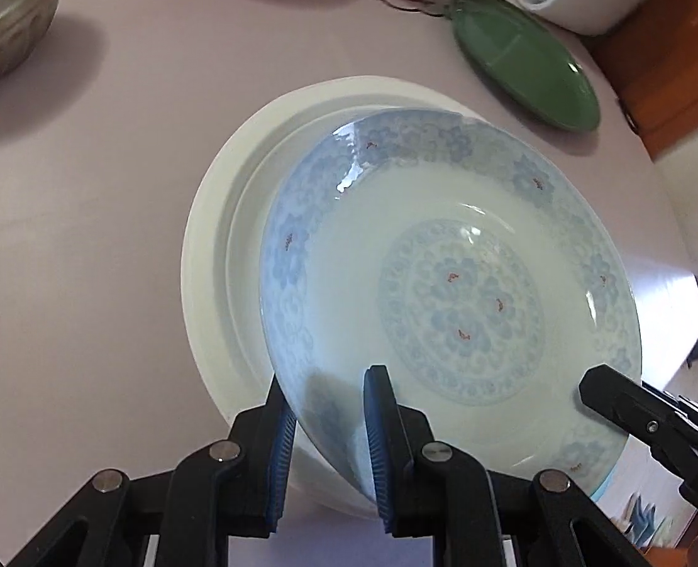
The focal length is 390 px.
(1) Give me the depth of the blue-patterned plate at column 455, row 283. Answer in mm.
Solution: Approx. 158 mm.
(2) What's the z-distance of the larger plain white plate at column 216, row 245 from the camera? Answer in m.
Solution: Approx. 0.146 m.
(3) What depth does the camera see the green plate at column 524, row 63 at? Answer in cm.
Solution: Approx. 29.0 cm.
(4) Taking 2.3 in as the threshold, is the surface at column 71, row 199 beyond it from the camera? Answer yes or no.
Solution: Yes.
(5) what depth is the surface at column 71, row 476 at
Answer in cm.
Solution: Approx. 11.8 cm.
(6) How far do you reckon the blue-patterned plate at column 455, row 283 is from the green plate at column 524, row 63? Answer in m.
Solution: Approx. 0.270 m.
